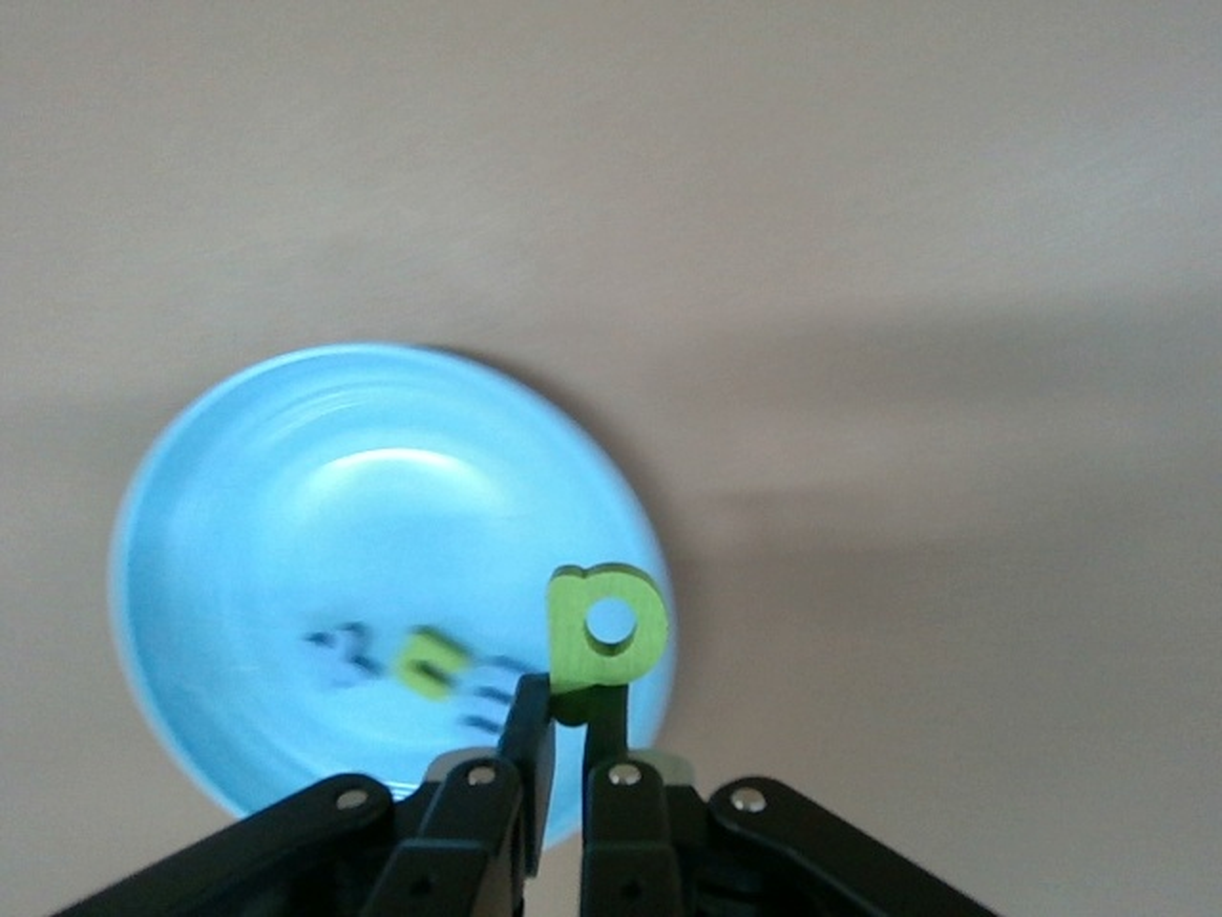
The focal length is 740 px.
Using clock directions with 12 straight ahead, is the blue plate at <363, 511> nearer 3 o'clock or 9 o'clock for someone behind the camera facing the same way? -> 9 o'clock
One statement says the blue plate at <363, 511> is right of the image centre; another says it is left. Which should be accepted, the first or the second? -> the second
